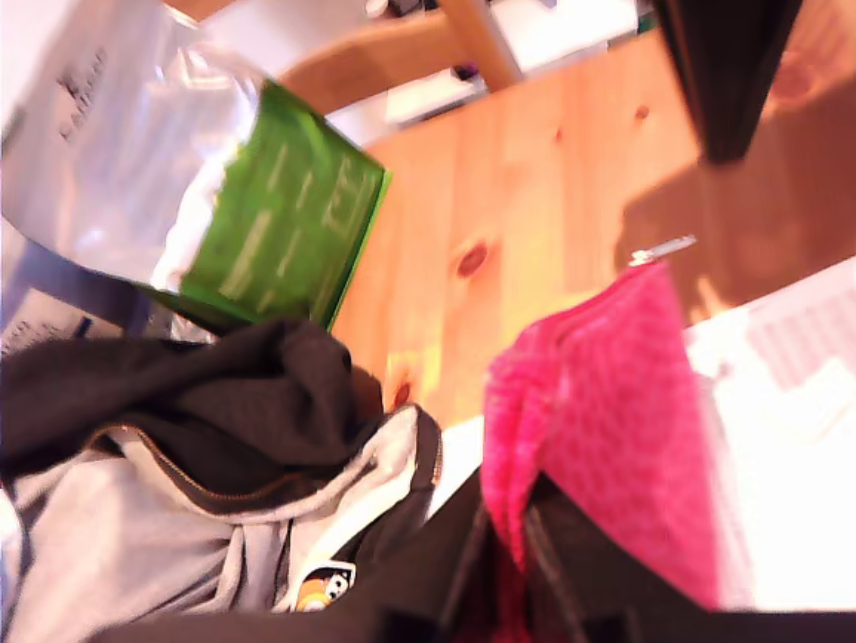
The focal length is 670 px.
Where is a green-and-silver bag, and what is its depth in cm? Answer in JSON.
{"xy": [283, 237], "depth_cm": 48.0}
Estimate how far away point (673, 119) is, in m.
0.448
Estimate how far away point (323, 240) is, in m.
0.510
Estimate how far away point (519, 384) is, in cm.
10.9
